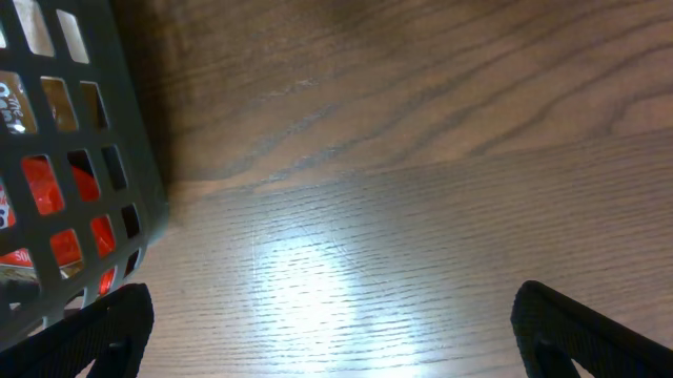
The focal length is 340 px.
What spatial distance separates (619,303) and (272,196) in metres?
0.235

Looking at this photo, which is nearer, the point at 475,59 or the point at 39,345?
the point at 39,345

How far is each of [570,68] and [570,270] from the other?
12.3cm

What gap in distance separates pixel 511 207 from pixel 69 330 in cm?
21.9

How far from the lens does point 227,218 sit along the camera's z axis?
0.810 ft

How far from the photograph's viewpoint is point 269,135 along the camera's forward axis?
227mm

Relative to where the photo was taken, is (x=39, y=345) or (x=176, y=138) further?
(x=176, y=138)

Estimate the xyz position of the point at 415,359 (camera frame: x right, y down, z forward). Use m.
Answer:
(0.060, 0.126, 0.249)

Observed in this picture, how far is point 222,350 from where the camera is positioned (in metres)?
0.276

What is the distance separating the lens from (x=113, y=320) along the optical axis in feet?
0.239

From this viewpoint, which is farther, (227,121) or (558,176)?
(227,121)

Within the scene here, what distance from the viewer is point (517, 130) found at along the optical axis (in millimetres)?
200

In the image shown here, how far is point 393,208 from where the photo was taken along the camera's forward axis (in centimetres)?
22.4

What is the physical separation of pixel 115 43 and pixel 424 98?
19.8cm

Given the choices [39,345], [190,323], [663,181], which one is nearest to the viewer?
[39,345]

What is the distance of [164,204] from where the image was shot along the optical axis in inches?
9.69

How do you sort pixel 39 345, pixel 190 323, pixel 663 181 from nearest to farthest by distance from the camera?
pixel 39 345
pixel 663 181
pixel 190 323

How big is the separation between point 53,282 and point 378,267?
177mm

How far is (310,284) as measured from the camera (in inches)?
9.77

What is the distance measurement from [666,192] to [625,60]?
0.080 m

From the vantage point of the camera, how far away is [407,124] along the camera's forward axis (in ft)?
0.690

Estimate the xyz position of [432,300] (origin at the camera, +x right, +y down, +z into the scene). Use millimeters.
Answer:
(69, 78, 235)

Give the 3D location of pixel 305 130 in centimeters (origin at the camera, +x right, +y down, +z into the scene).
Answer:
(-1.8, -3.7, 22.2)
